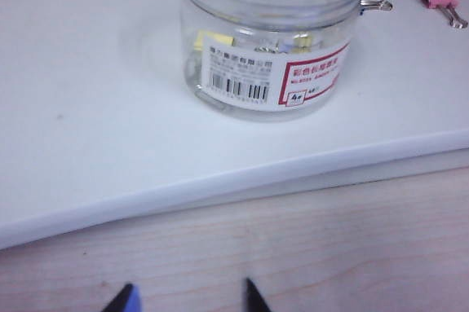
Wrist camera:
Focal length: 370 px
Operator: How much approach distance remains between the fingertips and the yellow clip near x=221, y=37? Roughly is fine.
Robot: The yellow clip near x=221, y=37 is 5 in ahead.
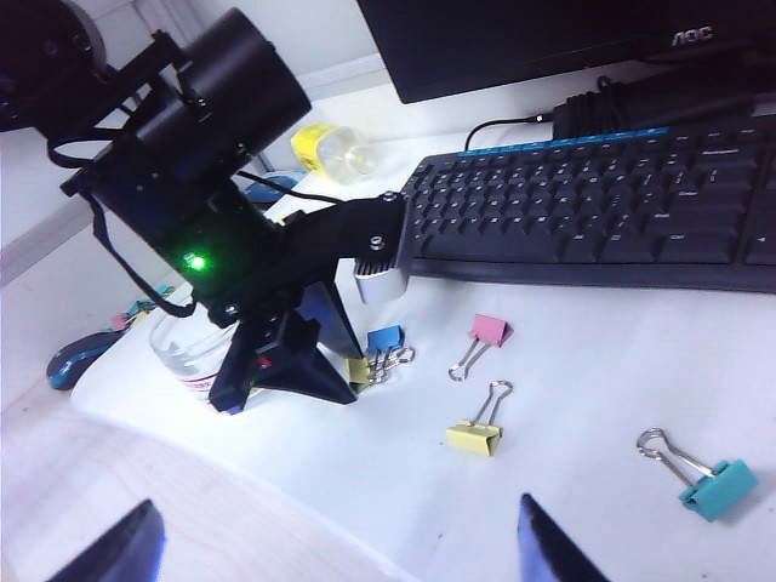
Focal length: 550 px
Operator: How much approach distance remains between the fingertips and the yellow clip near x=469, y=435? Roughly is fine.
Robot: The yellow clip near x=469, y=435 is 6 in ahead.
